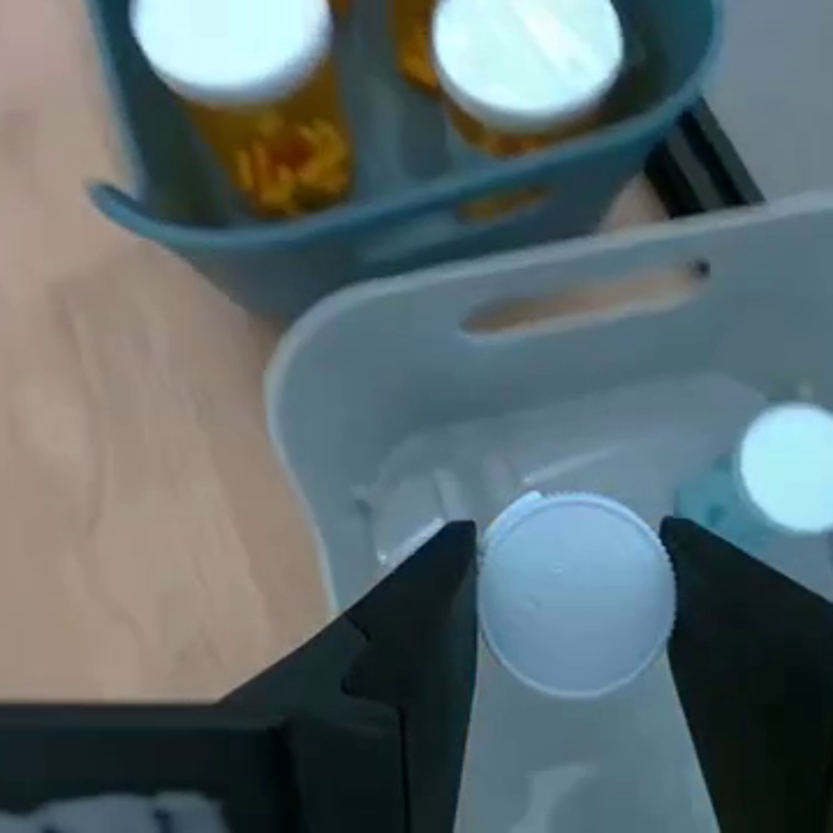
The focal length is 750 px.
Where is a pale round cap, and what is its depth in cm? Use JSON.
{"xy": [526, 54], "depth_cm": 17.4}
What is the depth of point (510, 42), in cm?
17.5
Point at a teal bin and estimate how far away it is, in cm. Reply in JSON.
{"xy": [392, 232], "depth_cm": 15.8}
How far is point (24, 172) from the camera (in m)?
0.240
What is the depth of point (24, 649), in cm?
19.9
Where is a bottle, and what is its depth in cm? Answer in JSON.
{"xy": [234, 49], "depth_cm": 17.2}
